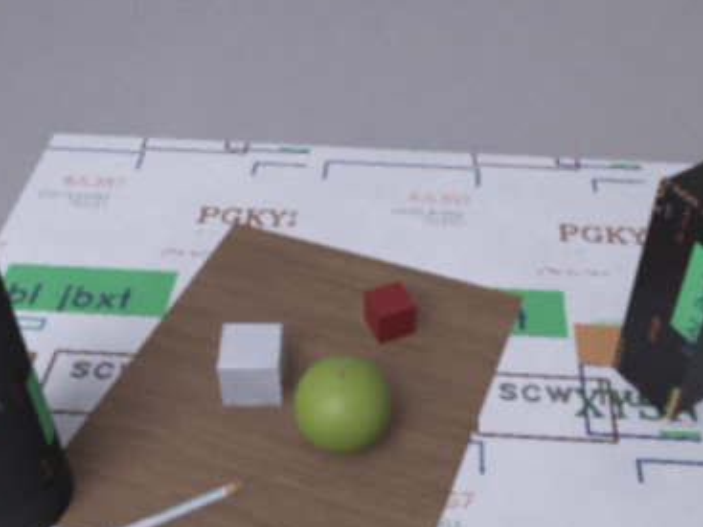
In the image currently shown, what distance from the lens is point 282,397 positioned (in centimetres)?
82.5

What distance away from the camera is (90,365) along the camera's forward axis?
33.80 inches

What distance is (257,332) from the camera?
815 mm

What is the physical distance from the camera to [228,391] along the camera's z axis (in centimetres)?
80.9

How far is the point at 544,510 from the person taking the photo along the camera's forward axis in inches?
29.15

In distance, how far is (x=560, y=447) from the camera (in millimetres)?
784

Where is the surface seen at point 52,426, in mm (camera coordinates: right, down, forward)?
(-216, 118, 713)

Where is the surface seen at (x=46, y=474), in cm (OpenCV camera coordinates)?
(-21.9, 15.2, 70.9)

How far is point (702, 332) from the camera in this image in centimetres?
72.9

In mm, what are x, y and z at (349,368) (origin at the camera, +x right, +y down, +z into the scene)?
(-1, 83, 755)

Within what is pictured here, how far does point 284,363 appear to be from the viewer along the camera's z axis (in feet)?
2.77

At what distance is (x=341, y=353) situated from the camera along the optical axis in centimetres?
86.3
